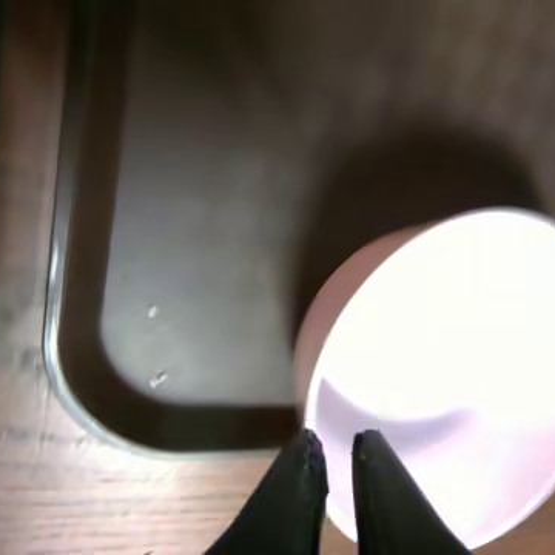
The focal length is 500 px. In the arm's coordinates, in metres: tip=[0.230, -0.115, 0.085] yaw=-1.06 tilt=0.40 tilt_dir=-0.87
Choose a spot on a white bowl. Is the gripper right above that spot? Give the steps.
White bowl: at (467, 370)
Spot straight below the gripper: (227, 280)
Offset right in the image ≈ 0.100 m
Offset up in the image ≈ -0.054 m
Image right, in the arm's axes = (cos(yaw), sin(yaw)) = (cos(-1.06), sin(-1.06)) = (0.489, -0.872)
Image up, in the arm's axes = (-sin(yaw), cos(yaw)) = (0.872, 0.489)
Move = offset right * image right + offset up * image up = 0.100 * (0.489, -0.872) + (-0.054) * (0.872, 0.489) = (0.002, -0.114) m
Target = tip + move = (0.230, -0.115) + (0.002, -0.114) = (0.232, -0.229) m
Distance to move = sqrt(0.002^2 + (-0.114)^2) = 0.114 m
Lined up (within 0.02 m)? 0.114 >= 0.02, so no
